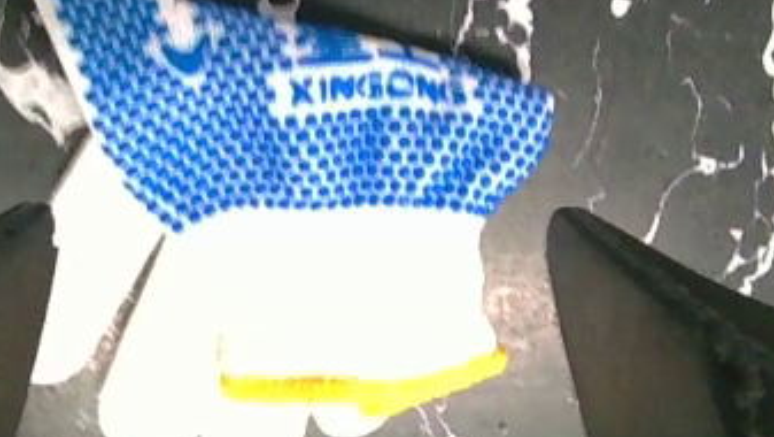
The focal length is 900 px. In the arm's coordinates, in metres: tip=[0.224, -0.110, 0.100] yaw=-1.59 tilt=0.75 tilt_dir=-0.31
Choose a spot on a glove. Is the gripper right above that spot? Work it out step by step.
Glove: at (318, 171)
Where the gripper would land: (225, 141)
Gap right in the image ≈ 0.021 m
Gap up in the image ≈ -0.008 m
Image right, in the arm's axes = (cos(yaw), sin(yaw)) = (cos(-1.59), sin(-1.59)) = (-0.019, -1.000)
Image up, in the arm's axes = (-sin(yaw), cos(yaw)) = (1.000, -0.019)
Move = gap right × image right + gap up × image up = 0.021 × (-0.019, -1.000) + (-0.008) × (1.000, -0.019) = (-0.008, -0.021) m
Target = tip + move = (0.224, -0.110) + (-0.008, -0.021) = (0.216, -0.131) m
Length of the move = √((-0.008)² + (-0.021)²) = 0.022 m
Lined up (within 0.02 m)? 0.022 ≥ 0.02, so no
